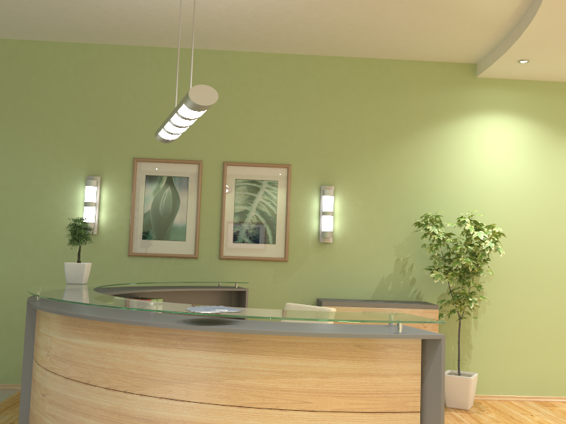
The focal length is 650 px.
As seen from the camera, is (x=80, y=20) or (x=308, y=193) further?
(x=308, y=193)

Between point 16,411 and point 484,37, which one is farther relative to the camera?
point 484,37

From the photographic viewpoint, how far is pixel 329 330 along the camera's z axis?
296 centimetres

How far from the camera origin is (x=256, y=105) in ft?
22.1

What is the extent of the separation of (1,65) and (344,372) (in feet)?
17.4

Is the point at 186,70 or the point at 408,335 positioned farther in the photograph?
the point at 186,70

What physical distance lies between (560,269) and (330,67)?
3200mm

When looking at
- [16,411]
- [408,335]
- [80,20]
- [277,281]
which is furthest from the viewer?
[277,281]

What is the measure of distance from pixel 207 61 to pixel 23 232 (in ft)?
8.32

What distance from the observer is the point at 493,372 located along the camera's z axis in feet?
22.0

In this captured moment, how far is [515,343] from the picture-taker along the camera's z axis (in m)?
6.75

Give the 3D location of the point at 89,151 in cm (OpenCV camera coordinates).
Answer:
(-196, -62, 660)

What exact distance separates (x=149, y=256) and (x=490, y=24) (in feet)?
12.8

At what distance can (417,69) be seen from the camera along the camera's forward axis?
6.86m

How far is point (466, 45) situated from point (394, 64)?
81 centimetres

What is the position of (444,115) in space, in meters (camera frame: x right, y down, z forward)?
(1.71, -1.02, 6.85)

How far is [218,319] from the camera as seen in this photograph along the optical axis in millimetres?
3261

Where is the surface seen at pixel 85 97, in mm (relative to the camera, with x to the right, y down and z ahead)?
(-2022, -1173, 6631)

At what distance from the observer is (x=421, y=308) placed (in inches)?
245

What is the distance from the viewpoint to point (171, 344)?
3.04 m

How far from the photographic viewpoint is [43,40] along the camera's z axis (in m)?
6.64

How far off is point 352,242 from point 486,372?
1898mm

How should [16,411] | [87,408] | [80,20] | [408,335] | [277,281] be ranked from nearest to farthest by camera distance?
[408,335] < [87,408] < [16,411] < [80,20] < [277,281]
